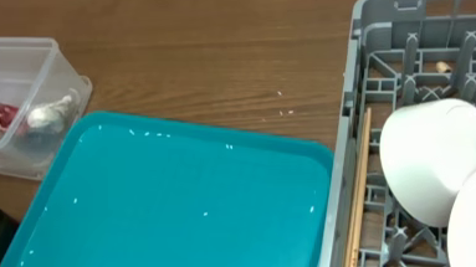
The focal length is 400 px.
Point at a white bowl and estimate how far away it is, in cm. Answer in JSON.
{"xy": [439, 140], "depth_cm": 32.5}
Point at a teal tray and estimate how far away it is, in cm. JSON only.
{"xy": [159, 265], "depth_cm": 48.8}
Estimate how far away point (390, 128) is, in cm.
36.0
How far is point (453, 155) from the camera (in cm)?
32.6
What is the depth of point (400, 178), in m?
0.341
